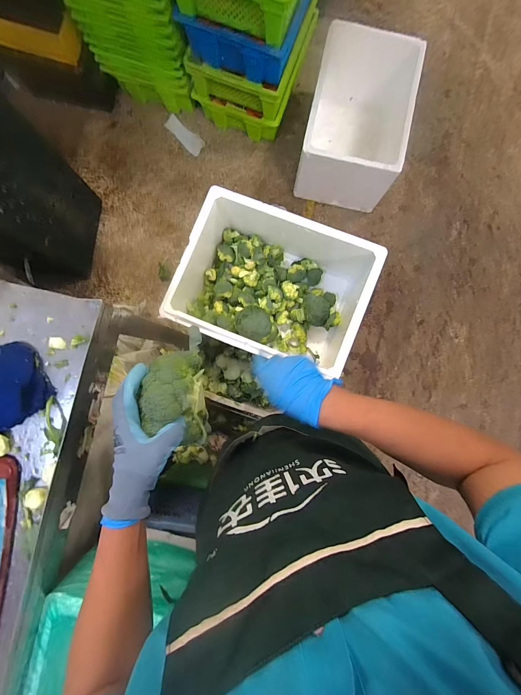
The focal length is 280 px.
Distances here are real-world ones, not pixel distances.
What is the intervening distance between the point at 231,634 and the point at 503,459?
0.302 m

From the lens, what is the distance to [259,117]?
125.9 cm

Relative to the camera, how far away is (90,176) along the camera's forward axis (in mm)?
1371

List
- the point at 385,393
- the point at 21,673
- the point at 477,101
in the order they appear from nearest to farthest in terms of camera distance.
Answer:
the point at 21,673
the point at 385,393
the point at 477,101

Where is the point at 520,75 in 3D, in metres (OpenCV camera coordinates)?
(1.296, -1.359, 1.416)

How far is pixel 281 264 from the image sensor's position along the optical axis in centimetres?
103.0

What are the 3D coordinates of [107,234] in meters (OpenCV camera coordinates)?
(-0.731, -0.540, 1.355)

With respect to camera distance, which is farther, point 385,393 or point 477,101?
point 477,101

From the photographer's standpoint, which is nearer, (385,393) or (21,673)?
(21,673)

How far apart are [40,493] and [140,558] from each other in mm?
300

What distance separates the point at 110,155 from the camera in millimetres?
1376

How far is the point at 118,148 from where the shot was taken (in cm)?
138.0

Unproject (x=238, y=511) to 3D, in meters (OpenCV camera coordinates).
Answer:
(-0.026, 0.192, 0.332)

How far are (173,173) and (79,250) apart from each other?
57.7 cm

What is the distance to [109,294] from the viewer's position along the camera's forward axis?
4.401 ft

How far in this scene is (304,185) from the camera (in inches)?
50.01

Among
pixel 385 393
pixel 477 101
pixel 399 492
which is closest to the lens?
pixel 399 492

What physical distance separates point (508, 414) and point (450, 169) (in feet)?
3.959

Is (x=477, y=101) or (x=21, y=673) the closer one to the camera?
(x=21, y=673)

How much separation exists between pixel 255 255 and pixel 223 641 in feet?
2.988

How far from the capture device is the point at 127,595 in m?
0.316

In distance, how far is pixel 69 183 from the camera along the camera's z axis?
45.22 inches

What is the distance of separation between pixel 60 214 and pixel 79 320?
0.857 m
